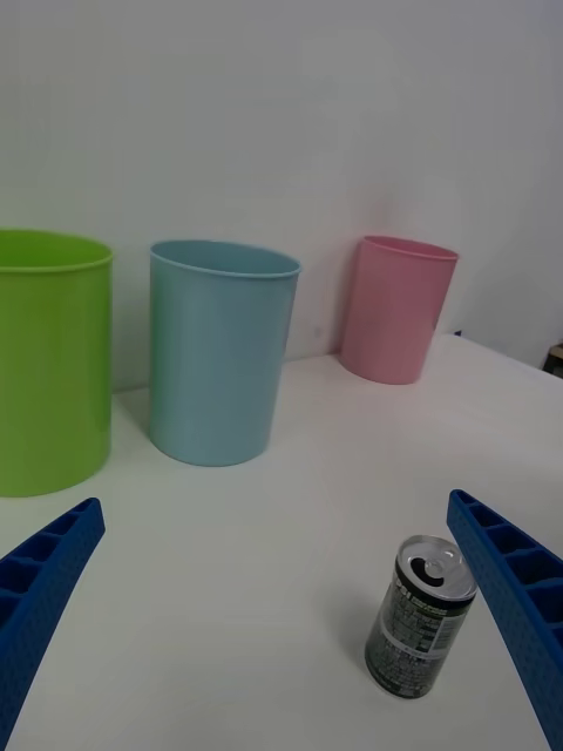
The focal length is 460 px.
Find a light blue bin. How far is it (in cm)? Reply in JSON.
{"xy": [217, 349], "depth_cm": 45.7}
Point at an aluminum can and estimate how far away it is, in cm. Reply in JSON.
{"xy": [420, 617], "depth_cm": 28.3}
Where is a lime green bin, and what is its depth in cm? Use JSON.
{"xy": [45, 358], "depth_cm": 38.8}
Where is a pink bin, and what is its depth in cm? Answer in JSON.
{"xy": [395, 308], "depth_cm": 74.0}
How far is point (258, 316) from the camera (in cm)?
45.3
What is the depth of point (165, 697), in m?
0.295
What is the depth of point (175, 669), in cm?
31.2
